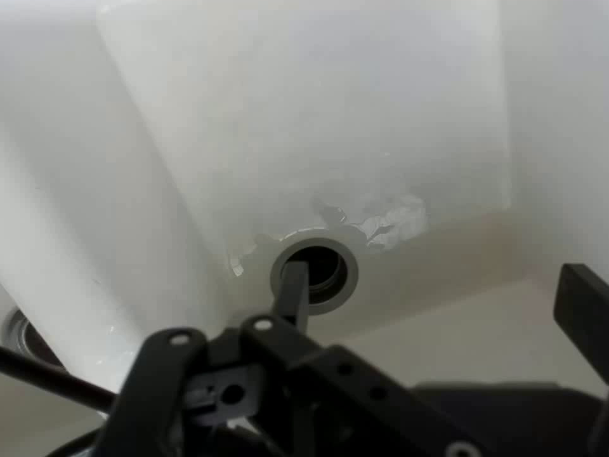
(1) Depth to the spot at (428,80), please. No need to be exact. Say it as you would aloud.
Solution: fifty centimetres
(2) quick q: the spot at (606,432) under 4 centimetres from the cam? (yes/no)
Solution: no
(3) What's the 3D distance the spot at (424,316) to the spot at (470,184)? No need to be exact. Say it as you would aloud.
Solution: nineteen centimetres
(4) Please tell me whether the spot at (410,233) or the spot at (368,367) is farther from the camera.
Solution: the spot at (410,233)
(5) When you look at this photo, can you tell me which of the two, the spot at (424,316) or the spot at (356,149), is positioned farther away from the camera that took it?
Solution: the spot at (424,316)
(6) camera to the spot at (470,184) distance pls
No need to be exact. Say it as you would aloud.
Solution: fifty-seven centimetres
